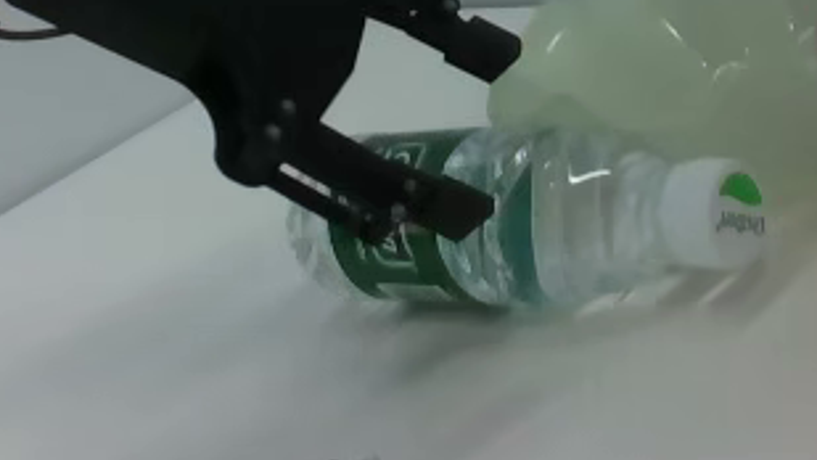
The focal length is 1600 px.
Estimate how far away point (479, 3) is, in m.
0.921
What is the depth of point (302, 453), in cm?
50.7
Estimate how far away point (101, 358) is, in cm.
64.9
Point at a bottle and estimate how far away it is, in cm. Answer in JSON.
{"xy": [598, 220], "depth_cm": 46.7}
